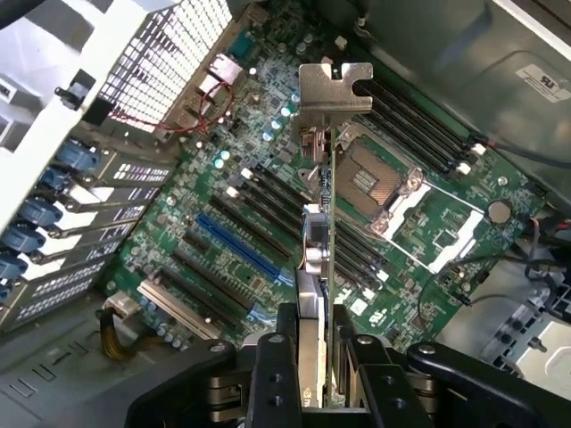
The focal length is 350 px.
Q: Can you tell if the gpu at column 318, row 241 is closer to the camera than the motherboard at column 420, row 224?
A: Yes
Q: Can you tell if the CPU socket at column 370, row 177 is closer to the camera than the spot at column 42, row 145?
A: No
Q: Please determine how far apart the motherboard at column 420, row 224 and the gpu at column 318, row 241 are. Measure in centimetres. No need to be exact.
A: 20 centimetres
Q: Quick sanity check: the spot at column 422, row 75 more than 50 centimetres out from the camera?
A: No
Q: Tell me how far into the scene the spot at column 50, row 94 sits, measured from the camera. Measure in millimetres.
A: 332 millimetres
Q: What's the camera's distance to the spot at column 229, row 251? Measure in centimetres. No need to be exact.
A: 32 centimetres
